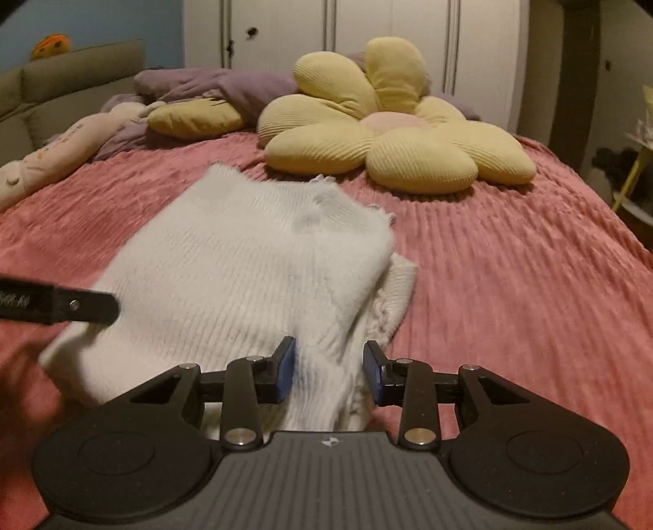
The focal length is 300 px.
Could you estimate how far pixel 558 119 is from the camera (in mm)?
2415

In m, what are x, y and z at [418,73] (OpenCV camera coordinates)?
(0.192, -0.441, 0.539)

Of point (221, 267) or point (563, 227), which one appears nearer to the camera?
point (221, 267)

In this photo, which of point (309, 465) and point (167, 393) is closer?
point (309, 465)

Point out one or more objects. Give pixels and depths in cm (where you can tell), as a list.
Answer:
- long pale pink plush toy [56,157]
- small yellow pillow [194,116]: 61.9 cm
- yellow flower cushion [391,135]: 39.2 cm
- pink bedspread [509,261]: 24.5 cm
- crumpled purple blanket [220,87]: 68.3 cm

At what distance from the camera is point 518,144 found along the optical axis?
0.491 metres

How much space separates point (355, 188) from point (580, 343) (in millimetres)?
310

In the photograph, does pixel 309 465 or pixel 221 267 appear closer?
pixel 309 465

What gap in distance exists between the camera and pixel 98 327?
0.419 ft

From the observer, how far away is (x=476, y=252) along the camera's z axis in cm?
25.9

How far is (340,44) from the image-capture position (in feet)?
5.143

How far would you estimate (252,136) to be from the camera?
621 mm

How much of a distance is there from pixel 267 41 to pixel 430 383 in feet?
7.625

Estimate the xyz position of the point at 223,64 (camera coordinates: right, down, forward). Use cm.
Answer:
(-79.7, -158.0, 177.4)

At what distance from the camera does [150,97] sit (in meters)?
0.824

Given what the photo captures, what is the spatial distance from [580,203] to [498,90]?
1.694m

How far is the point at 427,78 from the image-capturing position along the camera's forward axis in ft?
1.906

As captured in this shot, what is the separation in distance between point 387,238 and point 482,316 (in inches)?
3.63
